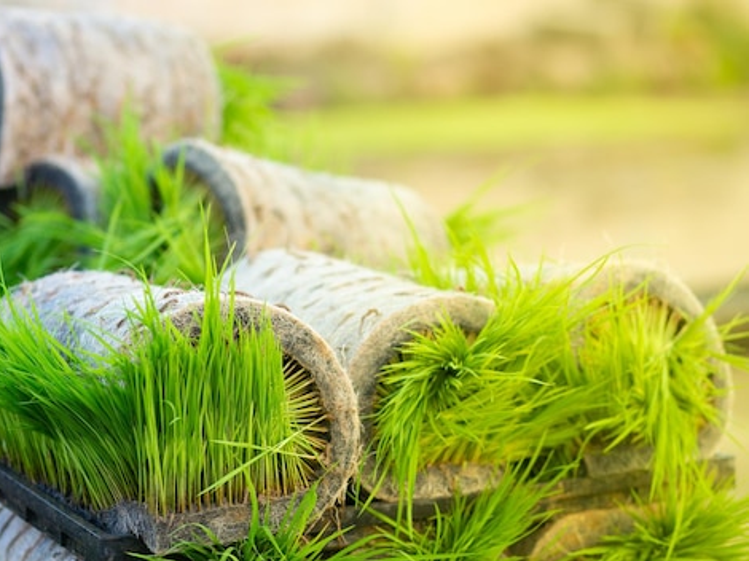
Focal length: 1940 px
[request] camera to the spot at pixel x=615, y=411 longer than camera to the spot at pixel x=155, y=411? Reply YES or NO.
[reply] YES
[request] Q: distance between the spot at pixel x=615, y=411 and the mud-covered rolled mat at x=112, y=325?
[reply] ~0.46 metres
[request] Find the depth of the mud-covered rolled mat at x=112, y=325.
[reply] ~1.47 metres
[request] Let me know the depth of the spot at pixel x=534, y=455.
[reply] ~1.62 metres
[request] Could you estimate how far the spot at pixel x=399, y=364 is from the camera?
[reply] ~1.53 metres
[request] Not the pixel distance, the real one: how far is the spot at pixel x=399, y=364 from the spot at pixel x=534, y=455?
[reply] ~0.17 metres
